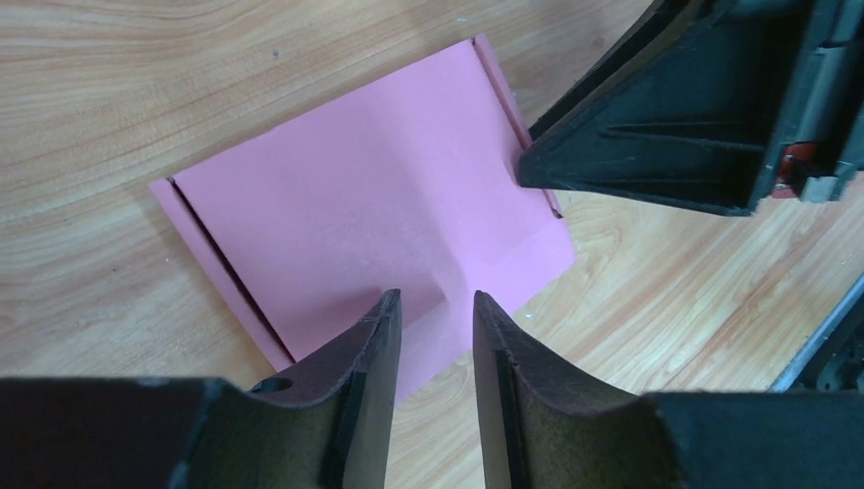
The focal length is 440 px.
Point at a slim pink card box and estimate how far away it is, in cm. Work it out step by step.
Location: (367, 201)
Opposite edges: (233, 310), (513, 181)
Span in the image = √((513 - 233)² + (310 - 181)²) = 308 px
True span ≈ 11.4 cm
Depth = focal length × true span / span in the image = 440 × 11.4 / 308 = 16.3 cm
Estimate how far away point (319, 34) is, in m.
0.169
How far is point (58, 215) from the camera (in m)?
0.136
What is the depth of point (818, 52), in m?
0.114
